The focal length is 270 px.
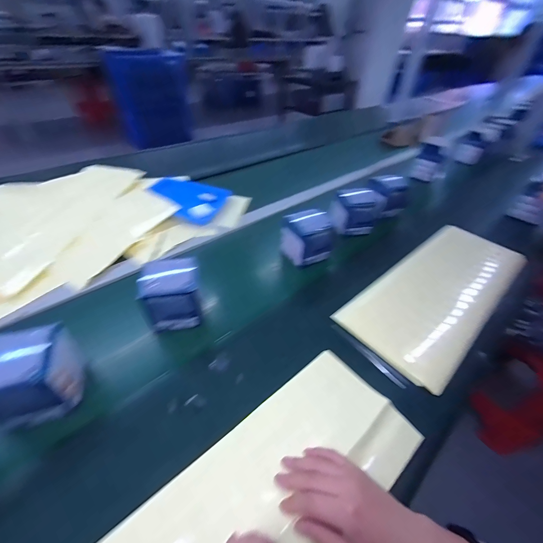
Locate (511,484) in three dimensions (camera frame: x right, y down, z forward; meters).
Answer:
(1.138, 1.012, 1.275)

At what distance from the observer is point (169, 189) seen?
76.5 cm

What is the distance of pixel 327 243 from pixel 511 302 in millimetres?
649

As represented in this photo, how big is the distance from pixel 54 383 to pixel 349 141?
1.34 metres

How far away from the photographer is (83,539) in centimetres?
41.4

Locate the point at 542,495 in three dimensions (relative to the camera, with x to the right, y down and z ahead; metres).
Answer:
(1.204, 0.996, 1.195)

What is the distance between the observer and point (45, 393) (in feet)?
1.04

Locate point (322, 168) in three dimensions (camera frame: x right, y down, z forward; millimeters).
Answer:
(274, -558, 1458)

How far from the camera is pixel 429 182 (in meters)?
0.97

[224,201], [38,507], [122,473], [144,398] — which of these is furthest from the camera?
[224,201]

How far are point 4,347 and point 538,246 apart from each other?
1.20m

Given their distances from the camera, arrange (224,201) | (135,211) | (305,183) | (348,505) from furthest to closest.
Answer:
(305,183)
(224,201)
(135,211)
(348,505)

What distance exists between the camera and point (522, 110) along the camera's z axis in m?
1.68

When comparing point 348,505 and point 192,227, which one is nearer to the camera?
point 348,505

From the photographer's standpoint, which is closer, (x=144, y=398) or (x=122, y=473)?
(x=122, y=473)

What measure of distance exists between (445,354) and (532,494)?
4.887ft

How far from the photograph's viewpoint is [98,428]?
0.50 meters

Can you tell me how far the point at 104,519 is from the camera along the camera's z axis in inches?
17.60

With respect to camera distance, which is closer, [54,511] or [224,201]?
[54,511]

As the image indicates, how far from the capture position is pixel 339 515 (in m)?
0.25

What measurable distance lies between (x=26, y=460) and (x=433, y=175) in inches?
49.09

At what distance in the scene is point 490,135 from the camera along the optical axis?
1.09 meters

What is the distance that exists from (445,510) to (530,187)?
169.3 cm
